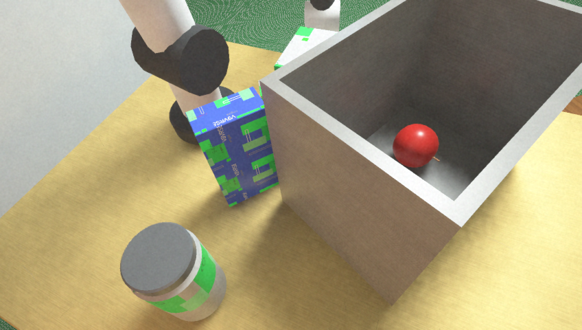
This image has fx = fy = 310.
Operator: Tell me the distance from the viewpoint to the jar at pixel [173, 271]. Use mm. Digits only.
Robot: 277
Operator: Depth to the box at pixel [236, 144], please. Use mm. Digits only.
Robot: 368
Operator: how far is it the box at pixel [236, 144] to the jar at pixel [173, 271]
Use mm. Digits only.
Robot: 156
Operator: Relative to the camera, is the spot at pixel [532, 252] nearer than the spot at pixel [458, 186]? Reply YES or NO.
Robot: YES.
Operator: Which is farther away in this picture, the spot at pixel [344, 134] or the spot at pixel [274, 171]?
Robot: spot at pixel [274, 171]
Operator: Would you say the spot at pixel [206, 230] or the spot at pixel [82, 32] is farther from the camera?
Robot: spot at pixel [82, 32]
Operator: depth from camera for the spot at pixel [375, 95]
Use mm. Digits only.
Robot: 436
